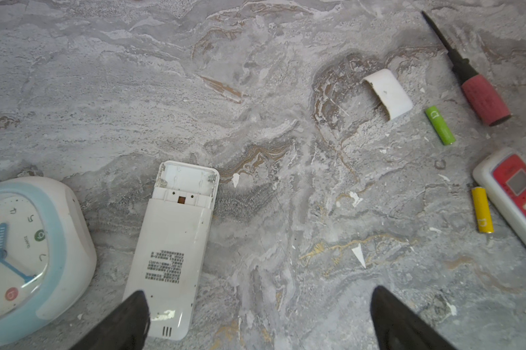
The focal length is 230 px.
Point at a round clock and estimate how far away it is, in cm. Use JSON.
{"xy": [18, 245], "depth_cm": 15.8}
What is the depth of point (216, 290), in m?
0.19
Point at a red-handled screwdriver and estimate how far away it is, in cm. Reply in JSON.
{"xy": [484, 100], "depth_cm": 24.8}
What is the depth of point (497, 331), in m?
0.20
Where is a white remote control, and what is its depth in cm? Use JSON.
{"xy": [505, 182], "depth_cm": 22.4}
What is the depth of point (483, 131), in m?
0.26
